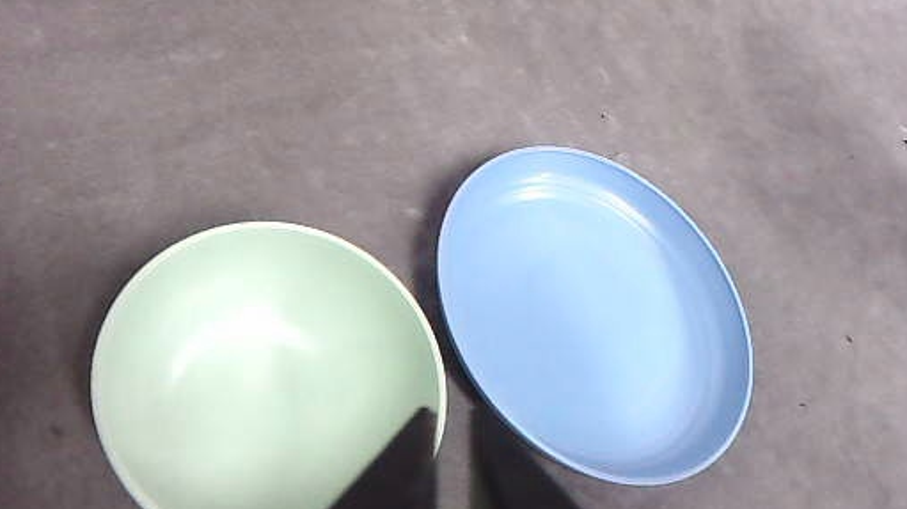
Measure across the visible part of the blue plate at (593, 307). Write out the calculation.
True size ~ 19.8 cm
Edge pixels: (463, 184), (727, 448)
Apparent size = sqrt((727 - 463)**2 + (448 - 184)**2) = 373 px
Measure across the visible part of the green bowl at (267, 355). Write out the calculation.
True size ~ 13.9 cm
Edge pixels: (115, 473), (399, 284)
Apparent size = sqrt((399 - 115)**2 + (473 - 284)**2) = 341 px
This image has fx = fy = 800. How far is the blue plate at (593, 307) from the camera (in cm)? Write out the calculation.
Distance from the camera = focal length * true size / apparent size = 800 * 19.8 / 373 = 42.5 cm
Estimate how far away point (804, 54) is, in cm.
71.6
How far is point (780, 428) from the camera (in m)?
0.485
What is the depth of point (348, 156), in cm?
44.8
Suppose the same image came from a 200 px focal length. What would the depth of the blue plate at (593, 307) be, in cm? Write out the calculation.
Distance from the camera = focal length * true size / apparent size = 200 * 19.8 / 373 = 10.6 cm
